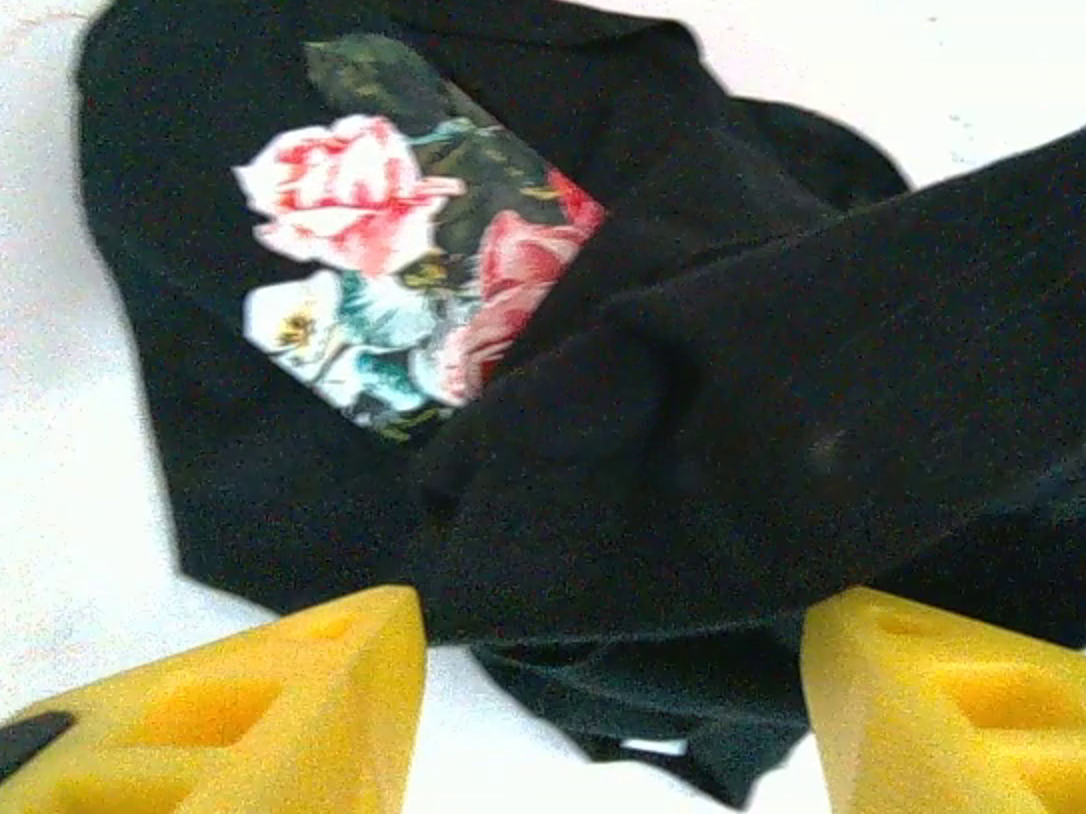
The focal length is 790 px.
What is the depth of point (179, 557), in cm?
22.6
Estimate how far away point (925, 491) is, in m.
0.07
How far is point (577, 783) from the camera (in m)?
0.28
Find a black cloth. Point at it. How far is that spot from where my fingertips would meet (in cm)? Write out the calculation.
Where the fingertips would meet: pixel (614, 625), depth ≈ 9.4 cm
Black cloth: pixel (807, 379), depth ≈ 7.9 cm
Ahead = object depth - fingertip depth = 7.9 - 9.4 = -1.5 cm
Right of the fingertips ≈ 1.9 cm
Down from the fingertips ≈ -3.0 cm
Straight-line distance = √(ahead² + right² + down²) = √((-1.5)² + 1.9² + (-3.0)²) = 3.9 cm
